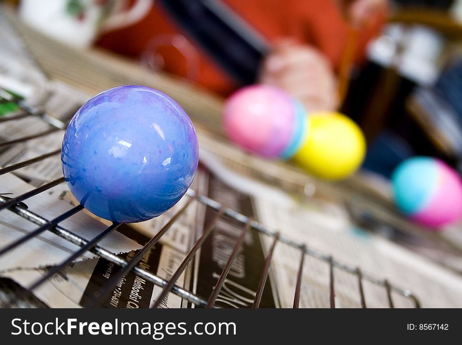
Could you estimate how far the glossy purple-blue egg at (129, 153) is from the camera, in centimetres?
20.9 centimetres.
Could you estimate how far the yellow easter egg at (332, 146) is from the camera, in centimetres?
35.6 centimetres.
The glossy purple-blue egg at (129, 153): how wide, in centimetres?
4.6 centimetres.
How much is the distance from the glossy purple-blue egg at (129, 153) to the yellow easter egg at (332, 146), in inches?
6.8 inches.
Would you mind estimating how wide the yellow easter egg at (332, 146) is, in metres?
0.039 metres.
